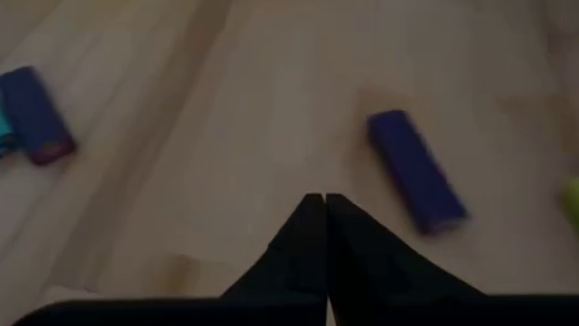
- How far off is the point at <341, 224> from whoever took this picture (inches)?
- 3.3 in.
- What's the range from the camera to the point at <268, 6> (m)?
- 0.330 m.
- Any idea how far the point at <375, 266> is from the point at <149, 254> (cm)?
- 16.3 cm.
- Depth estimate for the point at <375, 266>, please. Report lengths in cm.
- 6.8 cm.
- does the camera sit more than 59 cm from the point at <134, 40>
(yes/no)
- No.
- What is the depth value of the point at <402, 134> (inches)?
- 9.3 in.
